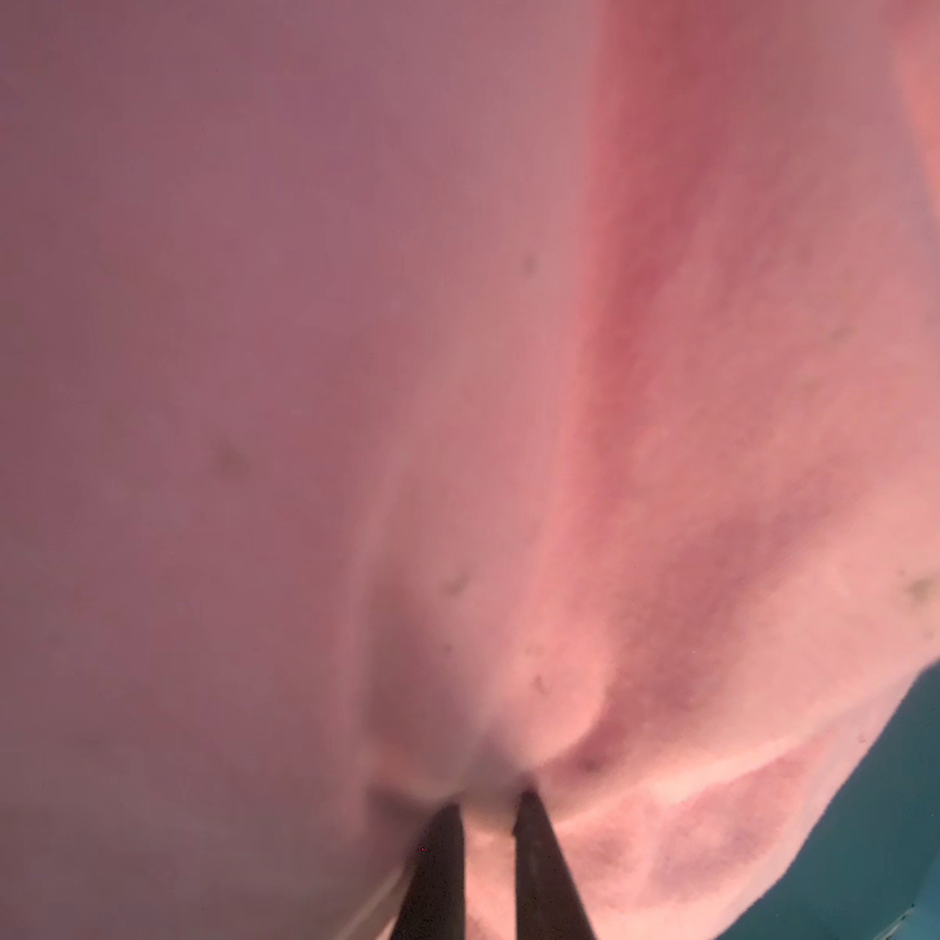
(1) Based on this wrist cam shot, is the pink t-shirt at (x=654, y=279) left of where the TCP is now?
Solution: nope
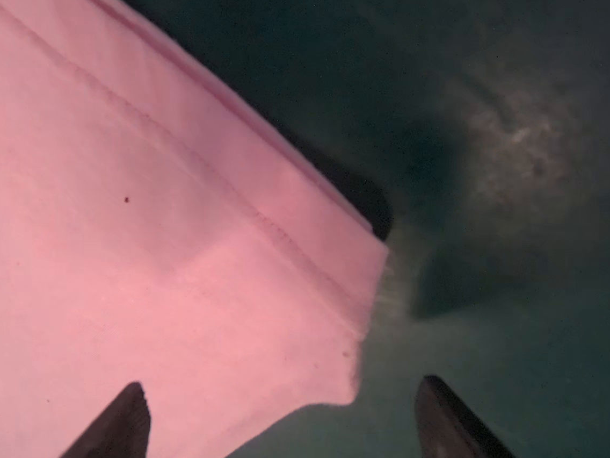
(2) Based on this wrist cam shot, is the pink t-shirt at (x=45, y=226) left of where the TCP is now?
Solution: yep
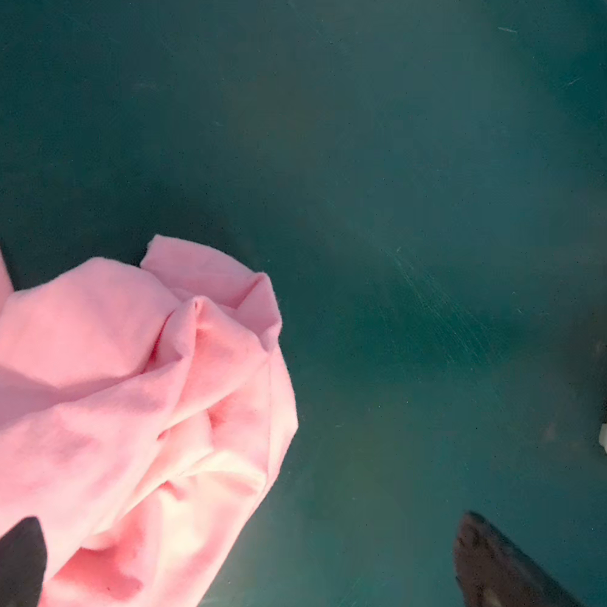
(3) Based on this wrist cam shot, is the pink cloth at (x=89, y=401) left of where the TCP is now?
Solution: yep
